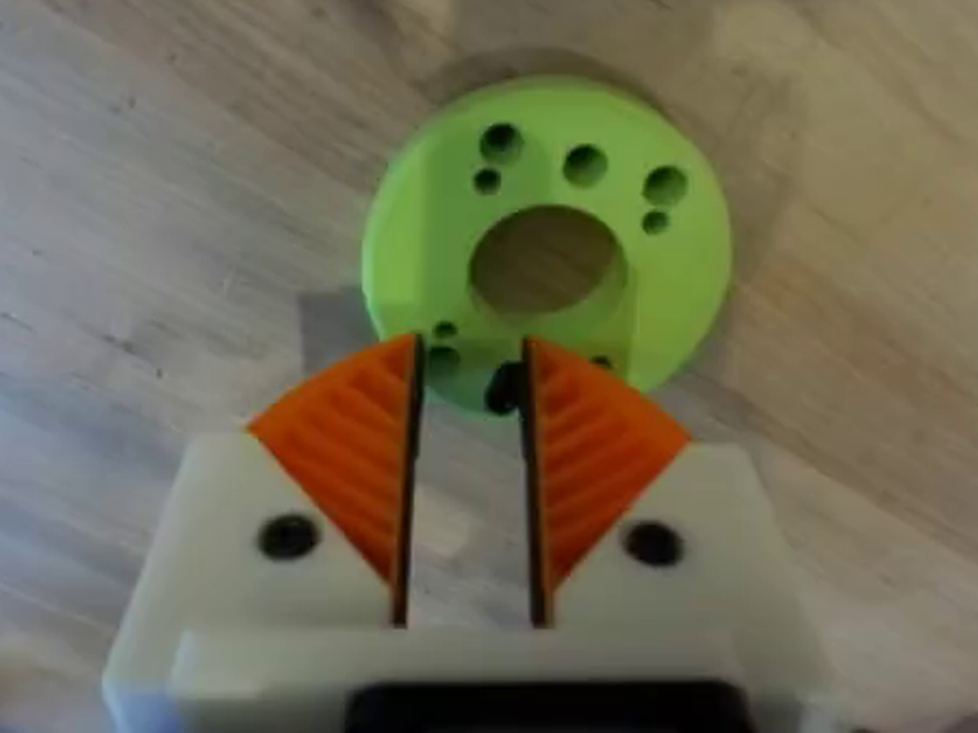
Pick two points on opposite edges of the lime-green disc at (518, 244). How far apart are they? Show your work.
Actual size ≈ 9.5 cm
Edge pixels: (362, 270), (728, 211)
Apparent size = √((728 − 362)² + (270 − 211)²) = 371 px
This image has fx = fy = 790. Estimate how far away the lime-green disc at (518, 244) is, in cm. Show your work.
Distance = focal length × actual size ÷ apparent size = 790 × 9.5 ÷ 371 = 20.2 cm
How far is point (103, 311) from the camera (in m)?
0.214
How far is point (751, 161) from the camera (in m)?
0.197
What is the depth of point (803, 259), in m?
0.210
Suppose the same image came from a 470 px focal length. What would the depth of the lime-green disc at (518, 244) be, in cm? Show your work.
Distance = focal length × actual size ÷ apparent size = 470 × 9.5 ÷ 371 = 12.0 cm
